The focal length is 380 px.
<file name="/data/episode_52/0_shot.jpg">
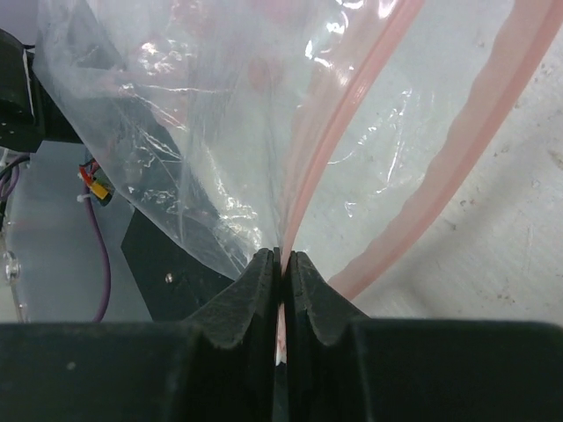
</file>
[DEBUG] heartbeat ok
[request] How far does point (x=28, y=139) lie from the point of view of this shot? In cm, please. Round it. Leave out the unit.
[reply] 33
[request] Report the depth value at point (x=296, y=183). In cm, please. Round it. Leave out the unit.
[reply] 21
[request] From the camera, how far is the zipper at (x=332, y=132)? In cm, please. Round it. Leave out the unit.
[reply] 20
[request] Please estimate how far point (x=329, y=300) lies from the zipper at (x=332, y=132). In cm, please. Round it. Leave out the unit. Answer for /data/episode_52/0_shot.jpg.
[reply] 13
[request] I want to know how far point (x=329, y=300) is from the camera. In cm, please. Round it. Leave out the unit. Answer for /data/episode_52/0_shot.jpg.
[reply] 9
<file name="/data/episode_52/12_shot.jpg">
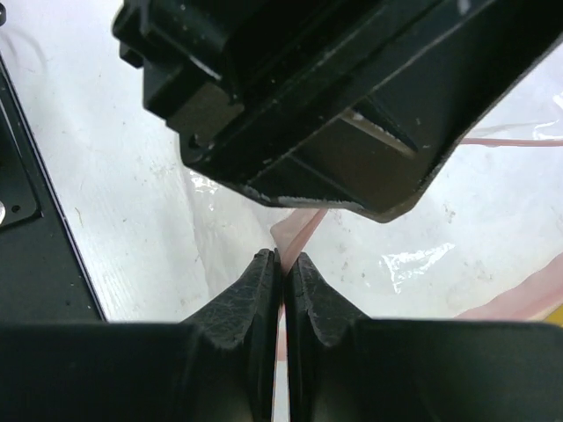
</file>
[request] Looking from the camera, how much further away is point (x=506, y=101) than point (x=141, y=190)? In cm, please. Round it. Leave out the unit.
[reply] 14
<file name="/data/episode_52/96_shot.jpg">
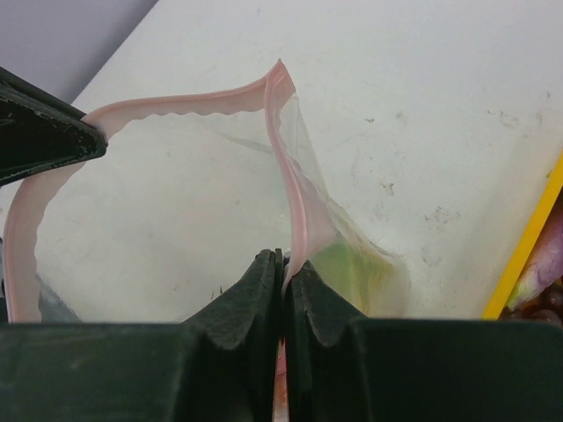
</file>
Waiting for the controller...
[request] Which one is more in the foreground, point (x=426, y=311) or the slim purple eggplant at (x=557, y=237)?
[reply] slim purple eggplant at (x=557, y=237)
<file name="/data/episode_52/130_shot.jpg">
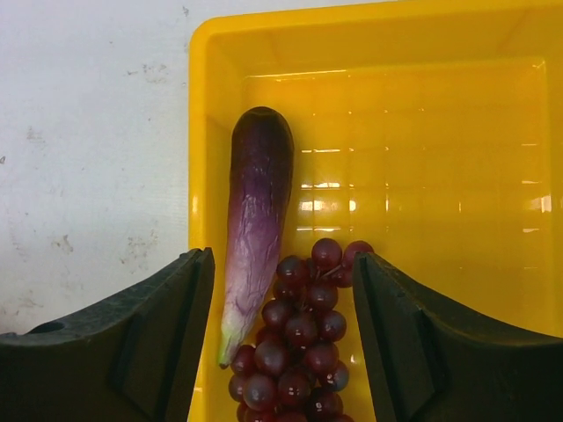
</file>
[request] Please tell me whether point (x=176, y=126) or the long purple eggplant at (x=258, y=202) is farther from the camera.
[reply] point (x=176, y=126)
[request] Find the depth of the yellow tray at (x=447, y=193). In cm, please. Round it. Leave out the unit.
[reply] 26
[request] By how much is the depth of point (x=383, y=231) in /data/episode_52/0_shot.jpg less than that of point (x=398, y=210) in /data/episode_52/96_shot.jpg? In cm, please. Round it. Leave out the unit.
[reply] 25
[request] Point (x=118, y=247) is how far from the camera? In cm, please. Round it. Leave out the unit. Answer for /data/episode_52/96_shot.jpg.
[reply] 52
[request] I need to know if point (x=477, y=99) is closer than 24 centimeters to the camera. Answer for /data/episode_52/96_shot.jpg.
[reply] No
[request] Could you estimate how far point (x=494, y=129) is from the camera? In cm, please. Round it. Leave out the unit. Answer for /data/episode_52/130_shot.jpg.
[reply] 26
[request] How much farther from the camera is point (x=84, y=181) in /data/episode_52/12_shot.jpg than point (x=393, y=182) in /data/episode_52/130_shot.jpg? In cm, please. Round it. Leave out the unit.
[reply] 6
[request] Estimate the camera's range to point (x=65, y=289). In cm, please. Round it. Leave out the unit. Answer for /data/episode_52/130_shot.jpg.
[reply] 32
